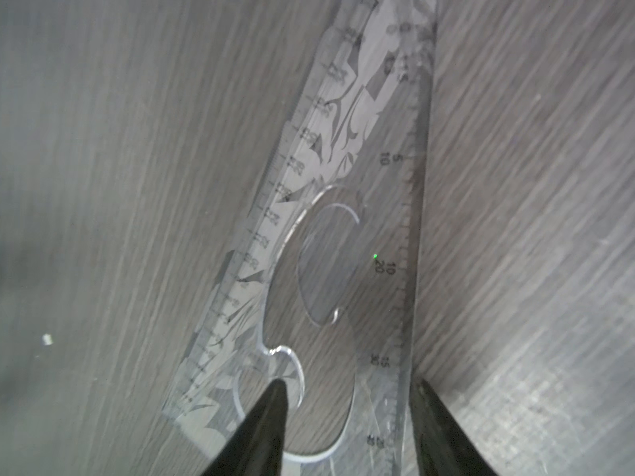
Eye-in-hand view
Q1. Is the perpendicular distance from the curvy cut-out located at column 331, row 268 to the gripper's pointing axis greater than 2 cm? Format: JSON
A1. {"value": true}

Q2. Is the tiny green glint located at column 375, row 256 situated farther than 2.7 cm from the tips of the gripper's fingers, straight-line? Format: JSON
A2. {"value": true}

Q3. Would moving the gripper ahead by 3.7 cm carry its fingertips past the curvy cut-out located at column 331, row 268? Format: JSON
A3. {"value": true}

